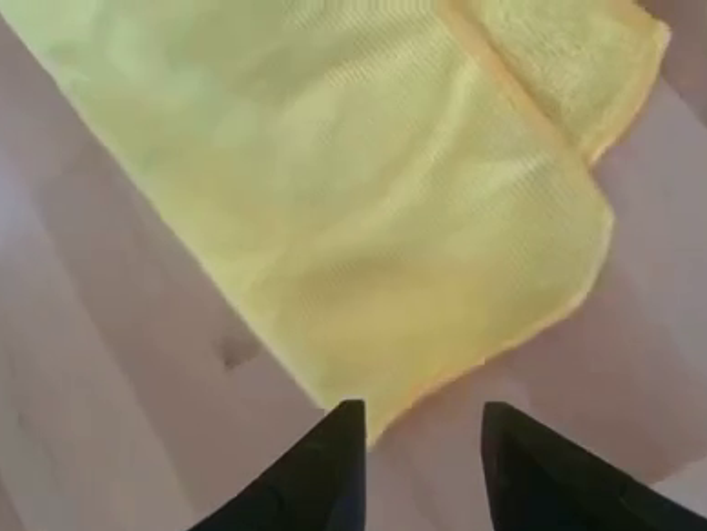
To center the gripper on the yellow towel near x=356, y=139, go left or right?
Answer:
left
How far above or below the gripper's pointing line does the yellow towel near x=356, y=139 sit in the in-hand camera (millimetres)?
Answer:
up: 44
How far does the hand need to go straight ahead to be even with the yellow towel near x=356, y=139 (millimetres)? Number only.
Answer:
128
